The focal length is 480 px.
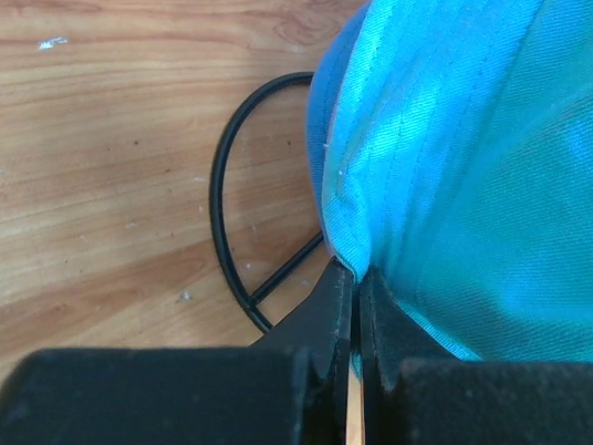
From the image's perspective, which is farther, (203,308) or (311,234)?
(311,234)

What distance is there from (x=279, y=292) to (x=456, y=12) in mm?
134

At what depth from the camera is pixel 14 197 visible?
158 mm

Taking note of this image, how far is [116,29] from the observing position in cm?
18.4

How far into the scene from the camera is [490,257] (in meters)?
0.12

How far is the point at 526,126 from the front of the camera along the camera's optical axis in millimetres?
120

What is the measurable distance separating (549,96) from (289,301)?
0.14 m

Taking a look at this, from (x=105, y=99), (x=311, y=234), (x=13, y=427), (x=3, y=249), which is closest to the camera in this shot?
(x=13, y=427)

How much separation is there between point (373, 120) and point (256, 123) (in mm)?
101

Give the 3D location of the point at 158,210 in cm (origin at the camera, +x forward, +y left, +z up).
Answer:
(18.5, 5.0, 0.4)

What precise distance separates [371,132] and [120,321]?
0.357 ft

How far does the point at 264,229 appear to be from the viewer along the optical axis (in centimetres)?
21.2

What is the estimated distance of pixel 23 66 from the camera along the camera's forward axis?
164 millimetres

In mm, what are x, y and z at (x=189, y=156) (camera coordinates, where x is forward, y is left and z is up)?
(195, 41, 26)

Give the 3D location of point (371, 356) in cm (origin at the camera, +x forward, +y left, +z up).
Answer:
(7.7, -1.2, -2.2)

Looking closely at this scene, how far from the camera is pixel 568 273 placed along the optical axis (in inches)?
4.59

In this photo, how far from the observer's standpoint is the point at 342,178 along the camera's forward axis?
0.415ft

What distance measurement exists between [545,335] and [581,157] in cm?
4.7

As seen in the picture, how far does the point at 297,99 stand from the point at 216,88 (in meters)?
0.04

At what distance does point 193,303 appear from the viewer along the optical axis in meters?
0.19

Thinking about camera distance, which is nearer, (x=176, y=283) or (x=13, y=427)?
(x=13, y=427)

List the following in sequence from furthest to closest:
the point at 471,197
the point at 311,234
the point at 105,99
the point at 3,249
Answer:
the point at 311,234 > the point at 105,99 > the point at 3,249 > the point at 471,197

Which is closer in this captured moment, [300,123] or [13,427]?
[13,427]
